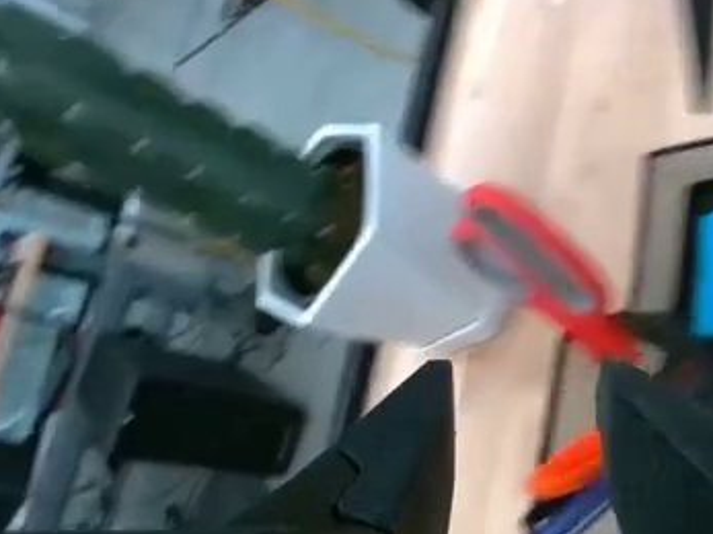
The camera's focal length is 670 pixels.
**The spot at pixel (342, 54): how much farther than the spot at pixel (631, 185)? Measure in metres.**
2.49 meters

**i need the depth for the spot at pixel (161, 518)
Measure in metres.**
2.68 meters

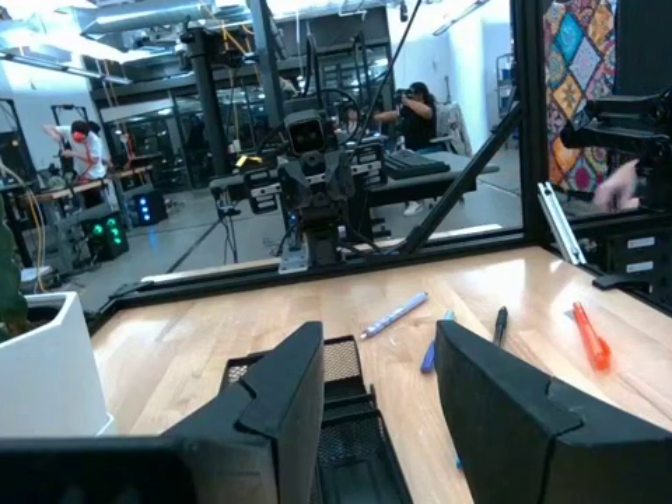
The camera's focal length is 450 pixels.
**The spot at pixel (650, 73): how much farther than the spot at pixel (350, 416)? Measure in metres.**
2.61 meters

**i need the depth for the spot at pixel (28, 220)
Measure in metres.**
3.85 meters

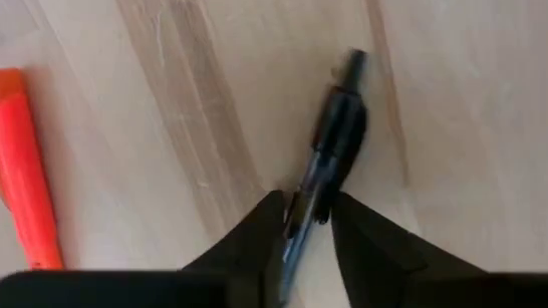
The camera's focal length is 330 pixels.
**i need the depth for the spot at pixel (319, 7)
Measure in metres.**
0.08 meters

